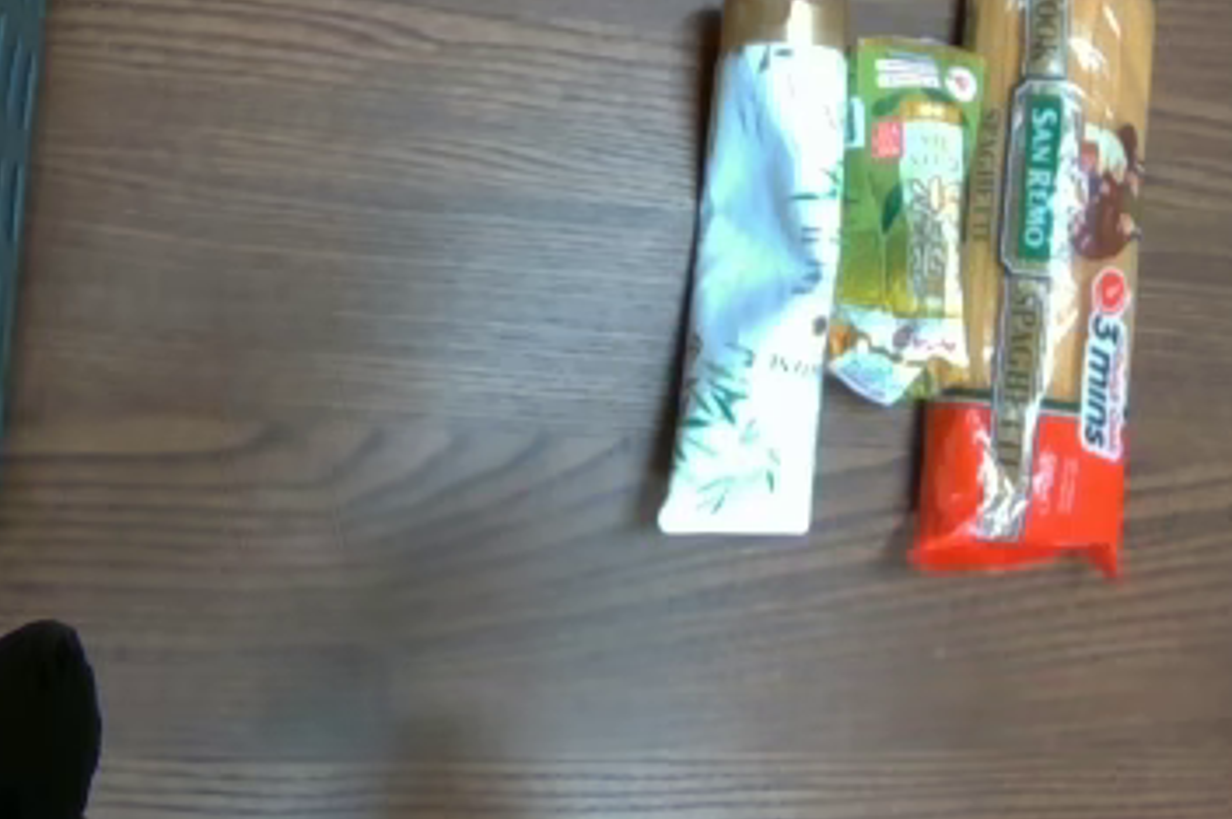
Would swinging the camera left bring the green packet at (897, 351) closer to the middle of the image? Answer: No.
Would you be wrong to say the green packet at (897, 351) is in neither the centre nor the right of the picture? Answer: Yes.
